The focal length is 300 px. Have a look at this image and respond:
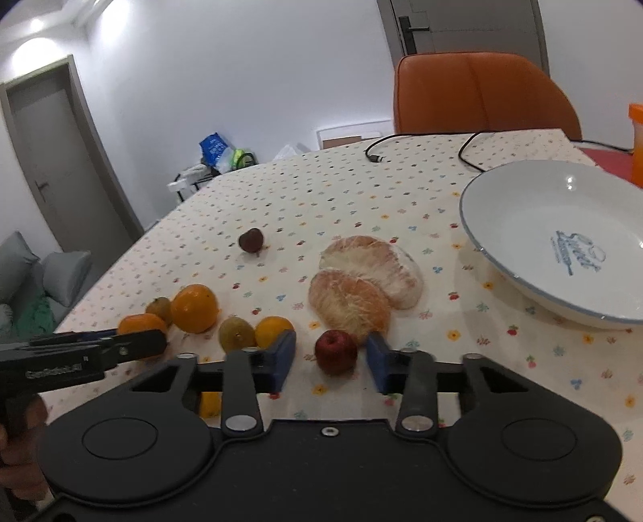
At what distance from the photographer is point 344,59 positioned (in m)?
1.344

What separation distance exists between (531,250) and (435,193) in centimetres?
13.0

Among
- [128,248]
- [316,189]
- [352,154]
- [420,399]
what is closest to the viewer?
[420,399]

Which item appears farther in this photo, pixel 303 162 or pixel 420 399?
pixel 303 162

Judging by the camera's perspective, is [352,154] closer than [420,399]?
No

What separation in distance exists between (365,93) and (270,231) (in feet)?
4.837

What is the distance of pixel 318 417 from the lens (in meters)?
0.139

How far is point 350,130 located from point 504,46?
39.97 inches

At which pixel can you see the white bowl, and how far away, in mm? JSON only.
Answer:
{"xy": [522, 193], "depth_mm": 218}

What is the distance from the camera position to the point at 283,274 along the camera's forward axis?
0.811 feet

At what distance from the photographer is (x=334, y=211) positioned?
314mm

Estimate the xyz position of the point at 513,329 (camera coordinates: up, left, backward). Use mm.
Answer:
(-36, -105, -147)

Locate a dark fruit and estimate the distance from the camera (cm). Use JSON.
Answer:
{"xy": [250, 239], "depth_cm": 27.9}

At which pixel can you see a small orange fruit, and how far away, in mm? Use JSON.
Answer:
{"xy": [209, 403], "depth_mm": 133}

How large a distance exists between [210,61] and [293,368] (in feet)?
6.656

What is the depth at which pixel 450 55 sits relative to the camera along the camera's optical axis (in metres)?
0.512

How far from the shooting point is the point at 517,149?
0.343m

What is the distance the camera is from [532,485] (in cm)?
3.2

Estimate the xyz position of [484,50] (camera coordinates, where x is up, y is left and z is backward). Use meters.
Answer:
(1.099, -0.786, -1.083)

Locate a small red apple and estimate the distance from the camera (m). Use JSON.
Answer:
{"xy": [336, 352], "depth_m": 0.151}

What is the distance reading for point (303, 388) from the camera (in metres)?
0.155
